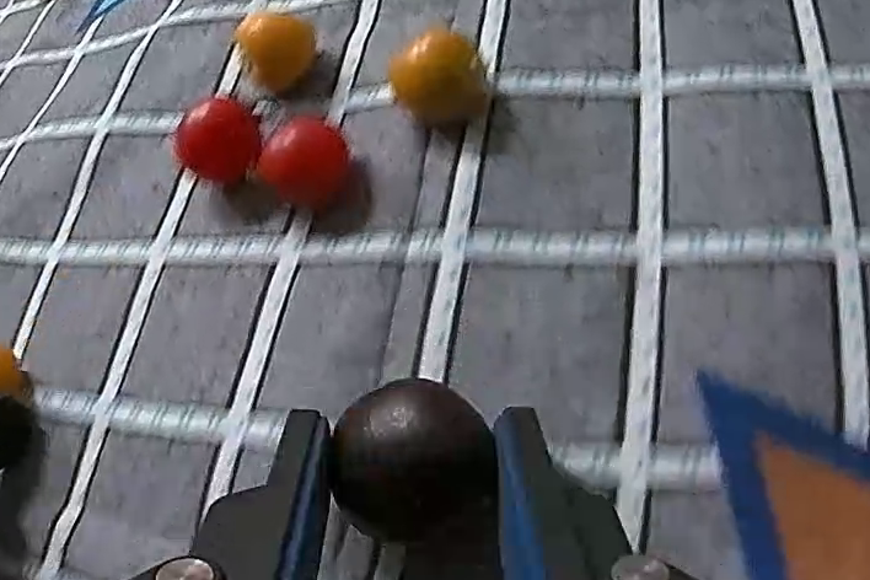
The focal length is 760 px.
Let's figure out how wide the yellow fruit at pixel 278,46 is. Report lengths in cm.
1.9 centimeters
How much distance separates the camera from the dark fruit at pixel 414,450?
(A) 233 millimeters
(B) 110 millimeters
B
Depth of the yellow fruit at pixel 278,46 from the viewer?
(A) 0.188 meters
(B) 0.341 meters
A
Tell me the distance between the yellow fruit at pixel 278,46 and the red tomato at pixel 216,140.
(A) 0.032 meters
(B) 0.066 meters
A
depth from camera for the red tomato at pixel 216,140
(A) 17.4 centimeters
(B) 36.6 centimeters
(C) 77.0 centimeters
A
